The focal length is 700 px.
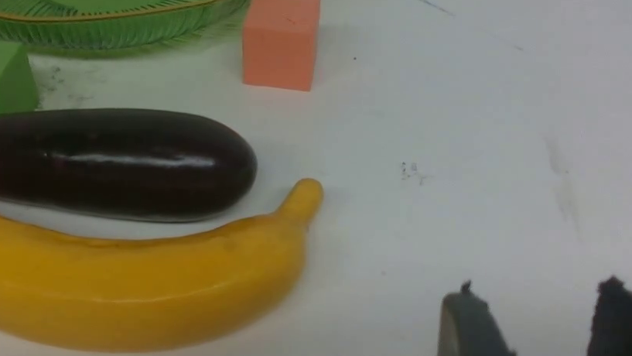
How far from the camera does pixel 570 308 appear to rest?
0.273 meters

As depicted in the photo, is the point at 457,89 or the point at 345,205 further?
the point at 457,89

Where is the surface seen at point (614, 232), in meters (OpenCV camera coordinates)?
(0.123, 0.023, 0.302)

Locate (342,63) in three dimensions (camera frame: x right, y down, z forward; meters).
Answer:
(0.014, -0.062, 0.377)

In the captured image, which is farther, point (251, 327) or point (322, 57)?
point (322, 57)

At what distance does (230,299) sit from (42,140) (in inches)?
4.03

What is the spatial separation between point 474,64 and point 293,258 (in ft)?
0.618

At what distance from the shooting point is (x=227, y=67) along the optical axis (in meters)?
0.368

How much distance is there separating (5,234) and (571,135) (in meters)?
0.256

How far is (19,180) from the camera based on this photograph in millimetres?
271

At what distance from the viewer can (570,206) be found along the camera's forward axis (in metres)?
0.312

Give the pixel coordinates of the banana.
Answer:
(80, 278)

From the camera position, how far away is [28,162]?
0.268 metres

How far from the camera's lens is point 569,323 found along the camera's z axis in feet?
0.879

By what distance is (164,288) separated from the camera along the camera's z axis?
228 millimetres

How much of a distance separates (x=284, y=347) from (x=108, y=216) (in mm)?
92

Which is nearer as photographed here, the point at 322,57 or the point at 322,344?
the point at 322,344

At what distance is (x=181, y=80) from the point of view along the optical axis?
35.8 cm
